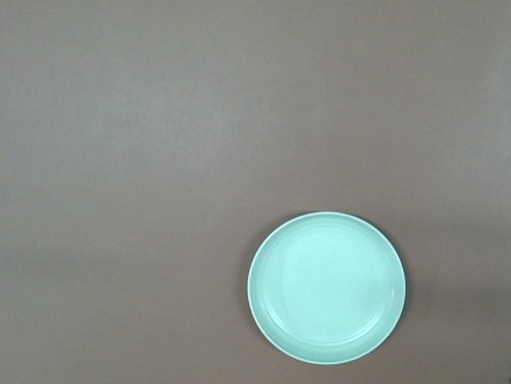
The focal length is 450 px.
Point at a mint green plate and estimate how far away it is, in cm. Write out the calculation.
Pixel: (326, 280)
Edges: (248, 288), (404, 288)
Size in pixels = 404 - 248 = 156 px
Physical size ≈ 19.8 cm
Depth = focal length × physical size / size in pixels = 450 × 19.8 / 156 = 57.1 cm
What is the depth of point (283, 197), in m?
0.573
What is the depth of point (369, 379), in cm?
61.4
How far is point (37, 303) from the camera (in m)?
0.603
